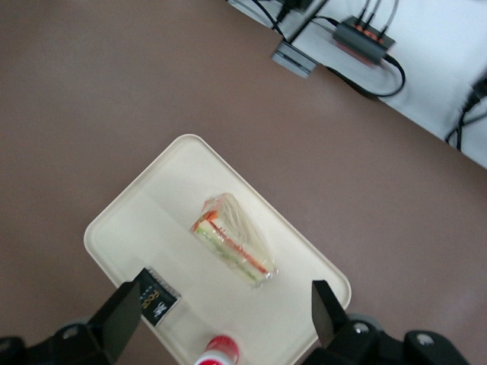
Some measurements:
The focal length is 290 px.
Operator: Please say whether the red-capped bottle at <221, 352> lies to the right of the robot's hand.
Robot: No.
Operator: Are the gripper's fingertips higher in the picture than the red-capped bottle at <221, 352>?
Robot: Yes.
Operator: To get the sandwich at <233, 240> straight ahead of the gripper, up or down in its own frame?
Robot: You'd move down.
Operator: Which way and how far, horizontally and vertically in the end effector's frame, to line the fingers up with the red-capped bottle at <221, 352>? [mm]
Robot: Go 25 millimetres left and 196 millimetres down.
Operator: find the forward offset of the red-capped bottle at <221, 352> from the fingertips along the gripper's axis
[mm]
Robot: 202 millimetres more.
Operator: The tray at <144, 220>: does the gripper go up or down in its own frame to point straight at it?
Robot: Go down.
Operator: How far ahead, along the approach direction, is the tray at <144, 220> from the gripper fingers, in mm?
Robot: Roughly 328 millimetres.
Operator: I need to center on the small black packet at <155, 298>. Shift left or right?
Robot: Left for the small black packet at <155, 298>.
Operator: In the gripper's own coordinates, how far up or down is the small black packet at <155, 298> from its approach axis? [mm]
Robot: Shift 155 millimetres down.
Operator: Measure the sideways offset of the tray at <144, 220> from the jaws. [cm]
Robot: For the tray at <144, 220>: 16.2 centimetres left.
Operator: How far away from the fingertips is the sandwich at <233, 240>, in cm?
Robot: About 23.5 centimetres.
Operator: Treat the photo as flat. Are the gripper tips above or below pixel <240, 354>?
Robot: In the photo, the gripper tips are above pixel <240, 354>.
